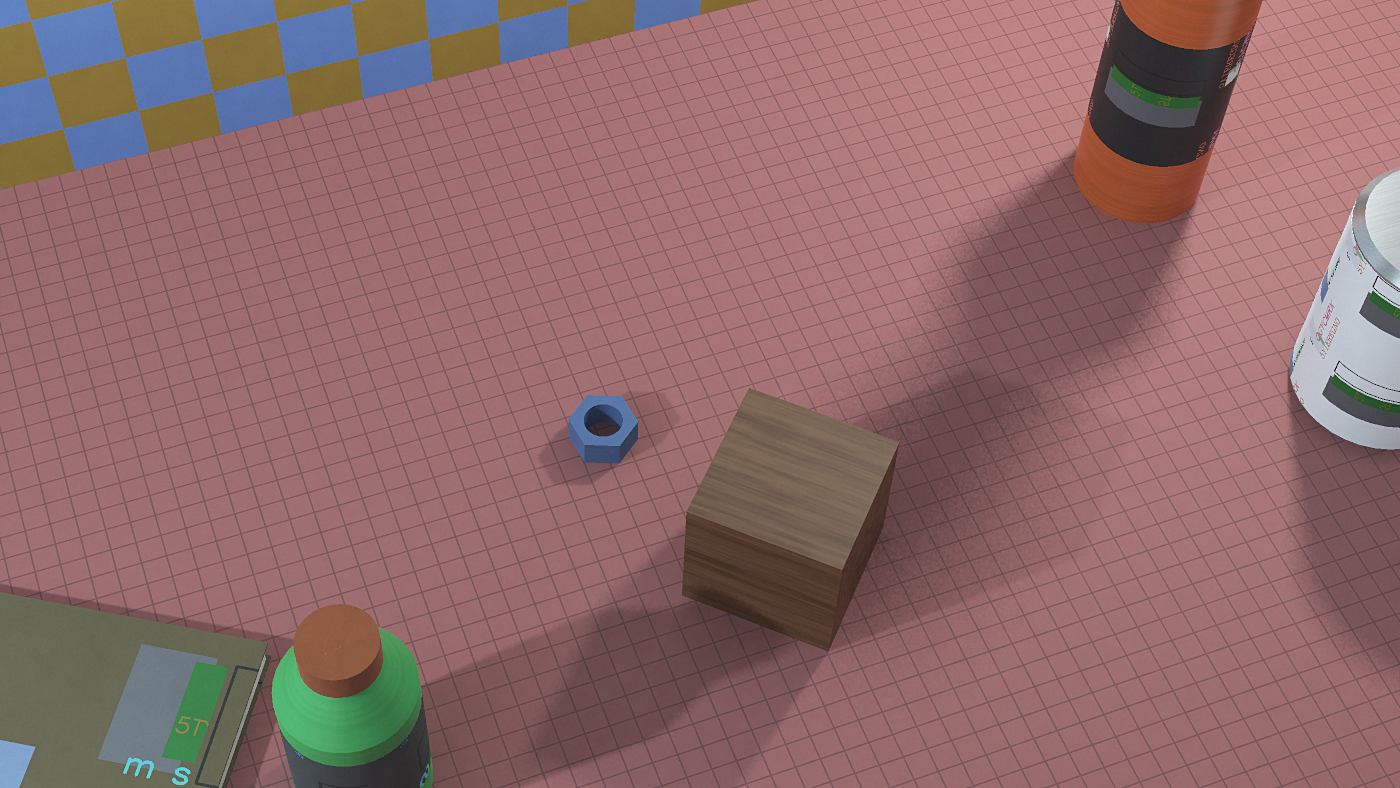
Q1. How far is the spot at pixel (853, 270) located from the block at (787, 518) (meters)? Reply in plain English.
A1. That's roughly 0.189 m.

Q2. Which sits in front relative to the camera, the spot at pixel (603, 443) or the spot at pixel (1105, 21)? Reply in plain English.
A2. The spot at pixel (603, 443) is closest.

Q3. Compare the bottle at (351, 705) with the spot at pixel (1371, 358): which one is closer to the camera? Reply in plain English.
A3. The bottle at (351, 705) is closer.

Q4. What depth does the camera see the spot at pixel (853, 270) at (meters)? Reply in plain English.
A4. That's 1.011 m.

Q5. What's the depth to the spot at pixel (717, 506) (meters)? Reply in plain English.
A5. The depth is 0.859 m.

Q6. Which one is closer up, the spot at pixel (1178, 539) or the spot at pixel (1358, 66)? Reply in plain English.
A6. The spot at pixel (1178, 539), I think.

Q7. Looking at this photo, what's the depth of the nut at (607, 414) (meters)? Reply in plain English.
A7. It's about 0.953 m away.

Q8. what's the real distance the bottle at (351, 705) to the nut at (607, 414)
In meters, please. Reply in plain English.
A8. Straight line: 0.219 m.

